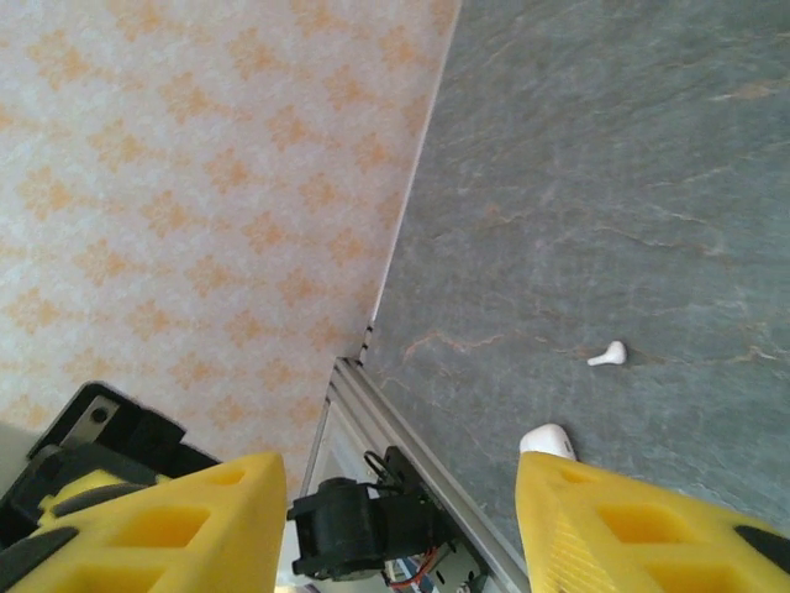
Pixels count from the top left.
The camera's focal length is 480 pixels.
Operator: How far must the jaws travel forward to reach the level of the white earbud @ column 615, row 355?
Robot: 8.9 in
Operator: Is the white earbud @ column 615, row 355 located on the left relative to the gripper in this image?
Robot: No
